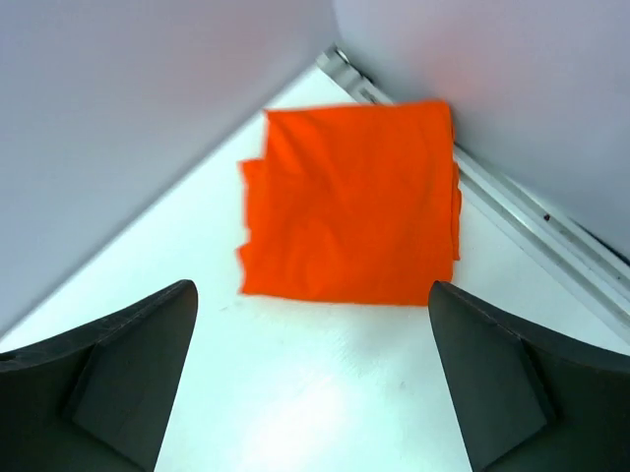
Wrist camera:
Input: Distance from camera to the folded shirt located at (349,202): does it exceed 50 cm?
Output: nope
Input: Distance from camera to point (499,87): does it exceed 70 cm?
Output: nope
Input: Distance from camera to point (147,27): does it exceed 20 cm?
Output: yep
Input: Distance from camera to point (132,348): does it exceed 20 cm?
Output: nope
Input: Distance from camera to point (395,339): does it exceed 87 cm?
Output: nope
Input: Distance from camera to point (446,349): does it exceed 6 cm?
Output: yep
